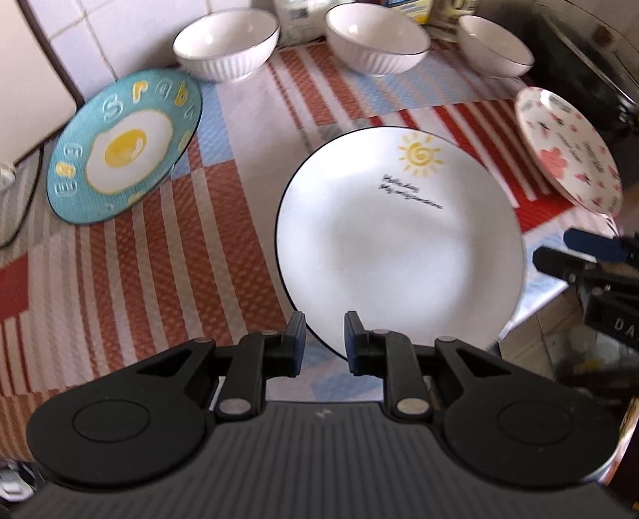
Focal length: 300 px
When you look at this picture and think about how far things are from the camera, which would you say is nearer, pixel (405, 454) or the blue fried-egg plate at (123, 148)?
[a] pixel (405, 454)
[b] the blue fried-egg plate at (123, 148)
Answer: a
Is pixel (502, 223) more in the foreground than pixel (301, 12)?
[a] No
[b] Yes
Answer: b
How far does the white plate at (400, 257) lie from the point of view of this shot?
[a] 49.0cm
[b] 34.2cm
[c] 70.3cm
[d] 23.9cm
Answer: d
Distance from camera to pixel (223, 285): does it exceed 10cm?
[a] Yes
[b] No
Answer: a
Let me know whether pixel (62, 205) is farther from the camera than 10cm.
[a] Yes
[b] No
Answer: a
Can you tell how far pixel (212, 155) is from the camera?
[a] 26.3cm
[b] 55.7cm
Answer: a
